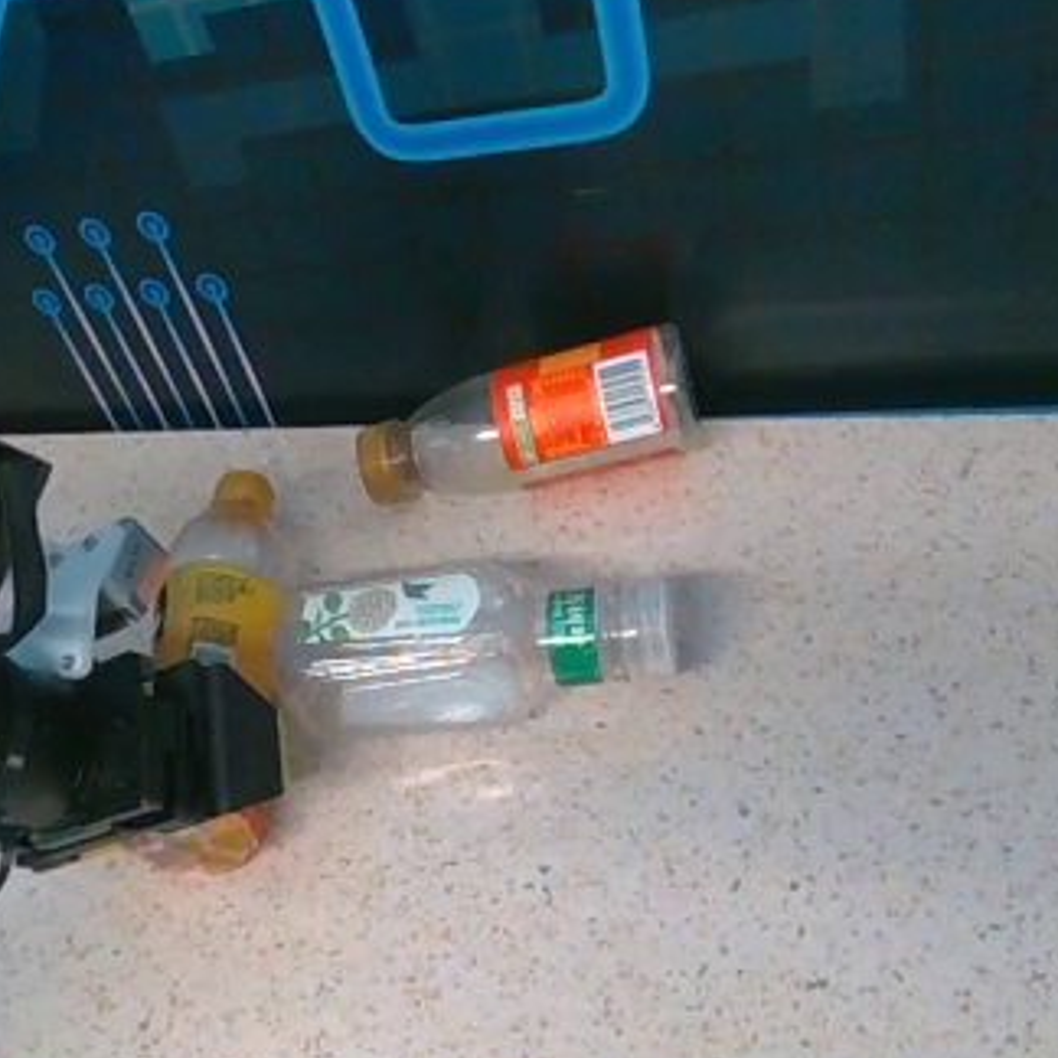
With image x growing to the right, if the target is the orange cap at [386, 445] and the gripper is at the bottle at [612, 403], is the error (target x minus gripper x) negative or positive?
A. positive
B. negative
B.
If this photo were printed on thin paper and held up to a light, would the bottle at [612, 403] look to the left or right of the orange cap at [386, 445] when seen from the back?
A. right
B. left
B.
